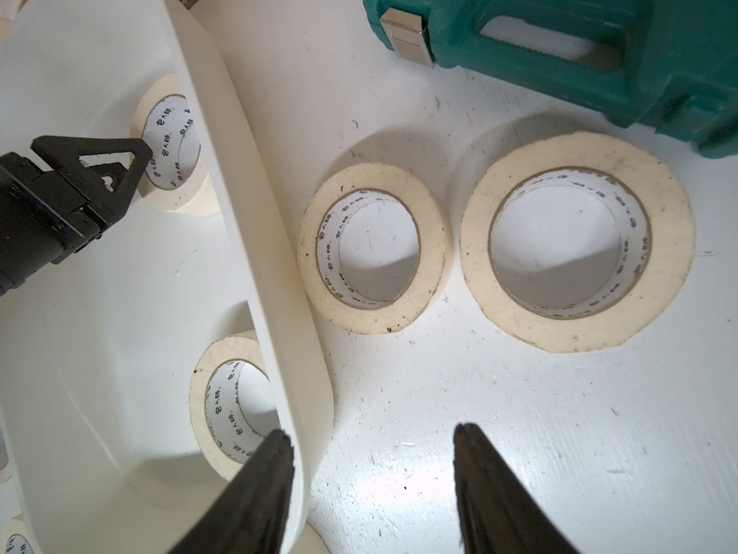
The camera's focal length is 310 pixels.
How far is the teal tool case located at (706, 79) displaced vertically from the end effector's aim, in the end effector frame? Round it.
=> Up by 4 in
Quick one: is the teal tool case leftward of the tool tip? Answer yes or no.
=> No
Where's the roll located at (592, 162) relative to the claw, left or right?
=> Right
